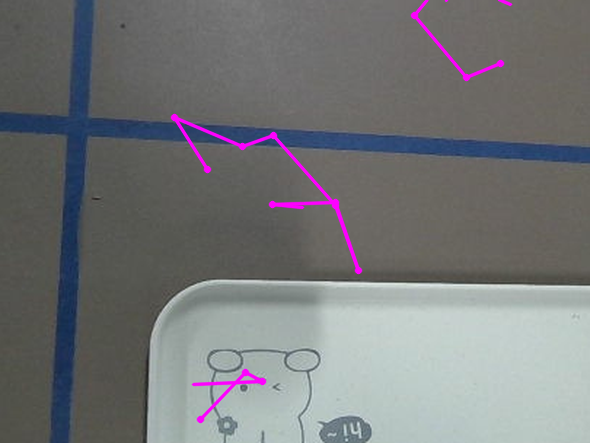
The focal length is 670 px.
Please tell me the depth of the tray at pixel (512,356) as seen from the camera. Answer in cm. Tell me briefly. Around 35.9 centimeters.
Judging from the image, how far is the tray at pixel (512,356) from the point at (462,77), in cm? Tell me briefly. roughly 15.6 centimeters
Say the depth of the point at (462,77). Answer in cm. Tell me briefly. Estimated at 38.6 centimeters.
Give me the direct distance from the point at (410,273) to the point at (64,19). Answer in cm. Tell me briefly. 22.3 centimeters
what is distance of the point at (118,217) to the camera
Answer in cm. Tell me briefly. The camera is 33.8 centimeters from the point at (118,217).
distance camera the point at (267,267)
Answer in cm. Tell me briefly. Around 34.8 centimeters.
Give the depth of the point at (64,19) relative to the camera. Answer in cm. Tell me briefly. 35.0 centimeters or so.
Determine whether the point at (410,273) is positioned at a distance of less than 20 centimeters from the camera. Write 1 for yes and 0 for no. 0
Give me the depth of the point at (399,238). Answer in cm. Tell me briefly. It's 36.3 centimeters away.
